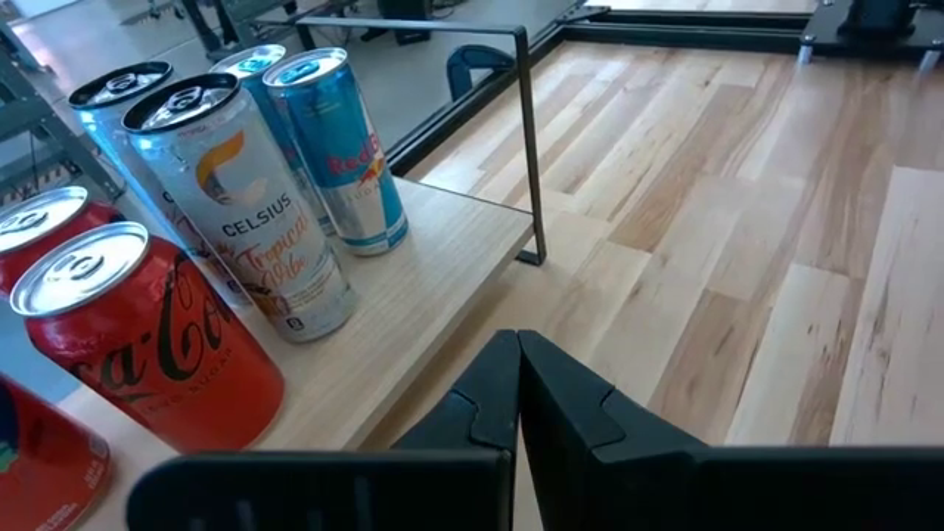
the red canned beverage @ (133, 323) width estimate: 7 centimeters.
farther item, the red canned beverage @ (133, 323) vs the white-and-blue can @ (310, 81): The white-and-blue can.
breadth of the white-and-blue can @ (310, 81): 5 centimeters.
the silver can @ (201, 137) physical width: 5 centimeters.
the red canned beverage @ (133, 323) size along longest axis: 13 centimeters.
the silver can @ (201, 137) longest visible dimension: 16 centimeters.
